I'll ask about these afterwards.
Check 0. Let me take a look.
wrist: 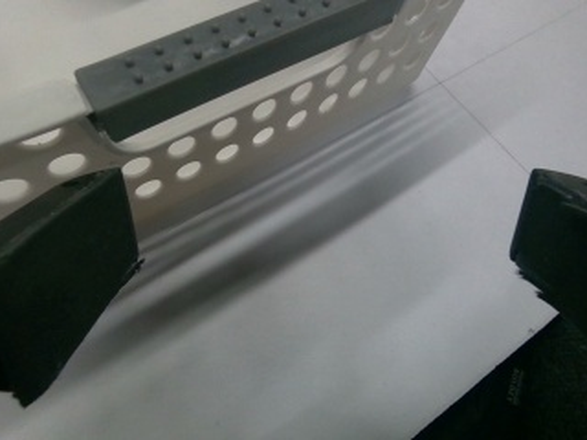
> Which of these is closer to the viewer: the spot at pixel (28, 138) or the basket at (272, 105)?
spot at pixel (28, 138)
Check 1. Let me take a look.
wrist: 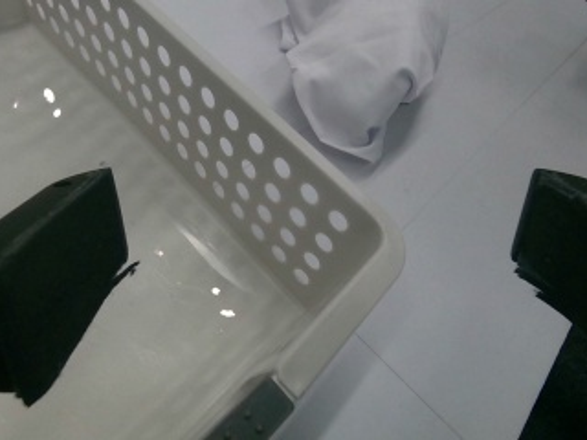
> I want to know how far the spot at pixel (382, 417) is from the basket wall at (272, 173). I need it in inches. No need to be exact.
5
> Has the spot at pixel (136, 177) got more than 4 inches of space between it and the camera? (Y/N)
Y
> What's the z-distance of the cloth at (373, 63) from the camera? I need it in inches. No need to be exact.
9
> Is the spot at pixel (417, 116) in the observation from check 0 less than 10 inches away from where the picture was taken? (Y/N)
Y
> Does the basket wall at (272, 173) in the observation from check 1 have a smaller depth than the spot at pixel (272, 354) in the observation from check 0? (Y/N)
N
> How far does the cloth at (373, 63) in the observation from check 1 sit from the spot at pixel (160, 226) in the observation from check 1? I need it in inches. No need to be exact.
6
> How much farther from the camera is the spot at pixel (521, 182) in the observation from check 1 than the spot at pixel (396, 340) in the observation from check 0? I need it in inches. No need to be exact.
6
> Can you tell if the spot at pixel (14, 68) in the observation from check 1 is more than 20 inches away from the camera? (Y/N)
N
